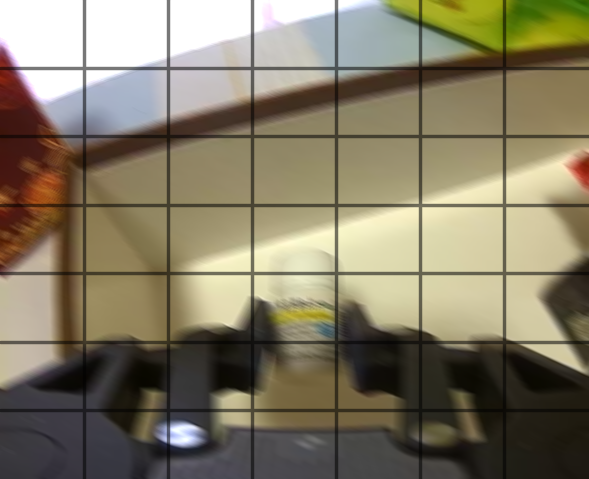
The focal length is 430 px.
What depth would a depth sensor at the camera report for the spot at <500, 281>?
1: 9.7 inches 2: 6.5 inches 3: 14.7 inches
1
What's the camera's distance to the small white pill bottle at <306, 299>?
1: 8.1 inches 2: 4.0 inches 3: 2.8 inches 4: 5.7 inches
4
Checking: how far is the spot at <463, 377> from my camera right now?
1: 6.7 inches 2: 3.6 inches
2
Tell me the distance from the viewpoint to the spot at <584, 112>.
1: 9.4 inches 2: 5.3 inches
1
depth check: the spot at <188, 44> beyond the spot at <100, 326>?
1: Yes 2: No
1
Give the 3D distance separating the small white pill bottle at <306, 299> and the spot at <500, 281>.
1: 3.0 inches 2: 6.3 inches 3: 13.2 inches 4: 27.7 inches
2
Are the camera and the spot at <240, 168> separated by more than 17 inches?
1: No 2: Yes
1
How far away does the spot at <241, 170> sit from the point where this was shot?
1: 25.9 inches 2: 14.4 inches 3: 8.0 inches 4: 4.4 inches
3
